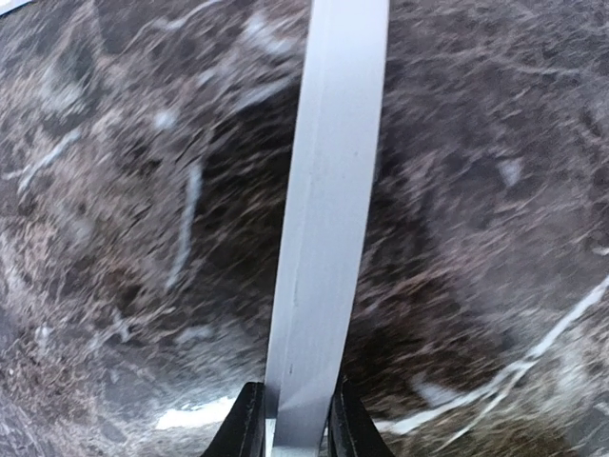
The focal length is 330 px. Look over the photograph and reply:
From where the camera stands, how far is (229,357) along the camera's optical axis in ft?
0.337

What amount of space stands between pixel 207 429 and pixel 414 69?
0.146 metres

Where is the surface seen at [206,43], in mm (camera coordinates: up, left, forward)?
(61, 30, 93)

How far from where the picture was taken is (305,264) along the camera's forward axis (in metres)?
0.071

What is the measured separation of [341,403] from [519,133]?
0.095m

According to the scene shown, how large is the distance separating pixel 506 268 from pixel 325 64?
0.080 meters

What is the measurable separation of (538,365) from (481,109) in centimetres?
9.0

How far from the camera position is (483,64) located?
81 millimetres

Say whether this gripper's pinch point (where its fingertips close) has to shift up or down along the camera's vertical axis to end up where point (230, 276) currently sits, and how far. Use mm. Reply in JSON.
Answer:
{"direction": "up", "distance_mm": 37}

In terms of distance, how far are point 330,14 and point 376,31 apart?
0.011 m

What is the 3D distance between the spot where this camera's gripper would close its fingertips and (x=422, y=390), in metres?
0.042

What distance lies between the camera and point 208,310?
102 mm

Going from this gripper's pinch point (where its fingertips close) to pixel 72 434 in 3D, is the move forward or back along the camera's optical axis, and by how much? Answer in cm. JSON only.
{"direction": "forward", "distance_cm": 3.0}

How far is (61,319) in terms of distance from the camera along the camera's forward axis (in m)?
0.113

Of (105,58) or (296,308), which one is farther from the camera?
(105,58)

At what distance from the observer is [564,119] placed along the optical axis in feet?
0.258

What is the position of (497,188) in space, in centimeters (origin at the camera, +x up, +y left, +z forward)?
(1.2, -6.1, 8.5)

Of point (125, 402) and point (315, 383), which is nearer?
point (315, 383)

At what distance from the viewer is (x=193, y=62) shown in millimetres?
94

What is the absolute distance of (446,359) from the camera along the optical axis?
0.093m

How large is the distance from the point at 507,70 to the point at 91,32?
154mm

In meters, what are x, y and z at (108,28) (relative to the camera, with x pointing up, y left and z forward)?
(0.079, 0.073, 0.097)

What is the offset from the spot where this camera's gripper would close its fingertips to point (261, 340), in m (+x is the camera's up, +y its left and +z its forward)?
(0.016, 0.011, 0.007)

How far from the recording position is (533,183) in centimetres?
8.3

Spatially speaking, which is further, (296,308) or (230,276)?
(230,276)
